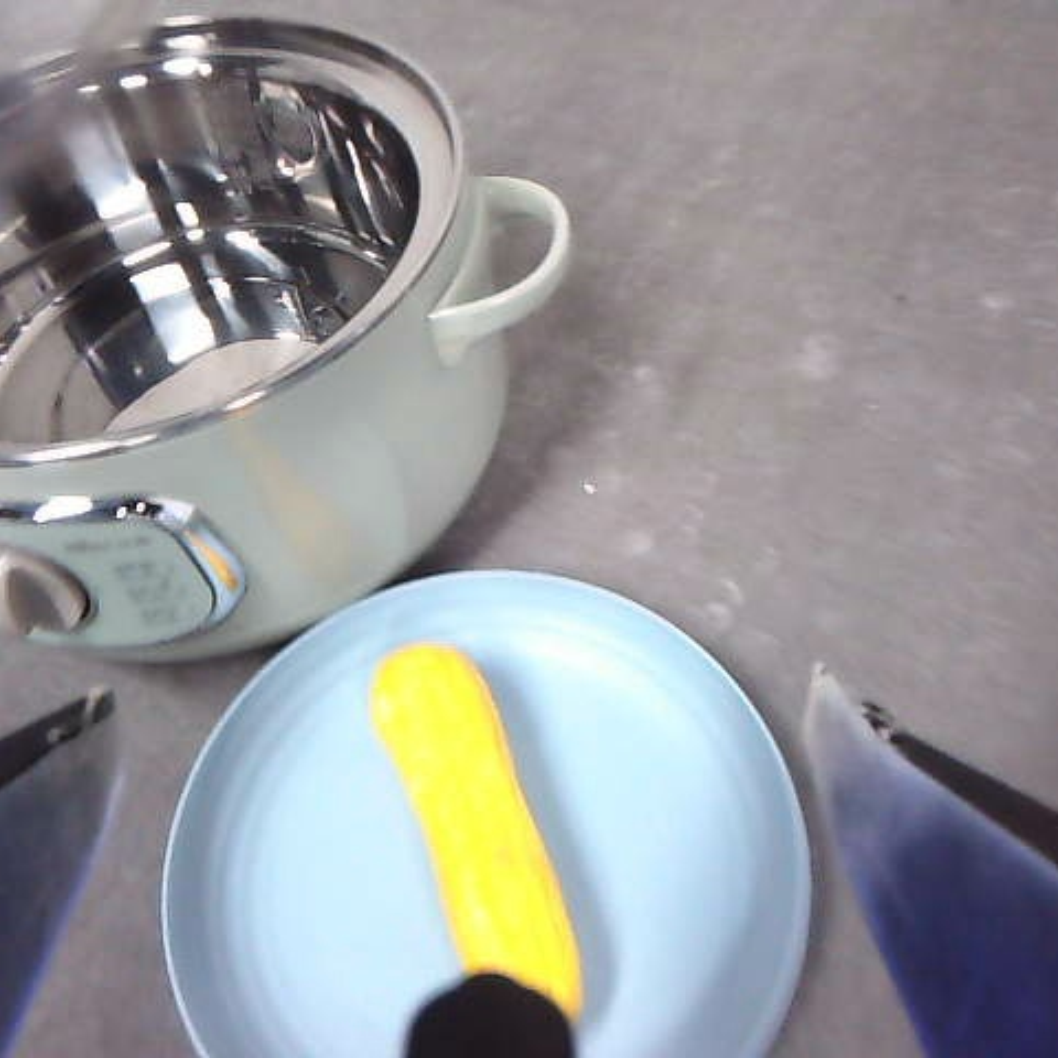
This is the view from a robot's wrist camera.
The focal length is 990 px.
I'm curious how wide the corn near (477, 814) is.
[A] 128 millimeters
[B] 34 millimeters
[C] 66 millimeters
B

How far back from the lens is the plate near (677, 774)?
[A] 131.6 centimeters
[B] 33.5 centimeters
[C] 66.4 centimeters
B

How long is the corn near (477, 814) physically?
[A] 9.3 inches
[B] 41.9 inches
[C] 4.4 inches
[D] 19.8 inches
C

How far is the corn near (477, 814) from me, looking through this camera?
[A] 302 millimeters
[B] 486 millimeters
A

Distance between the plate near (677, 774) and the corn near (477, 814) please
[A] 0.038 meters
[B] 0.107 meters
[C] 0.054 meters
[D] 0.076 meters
D

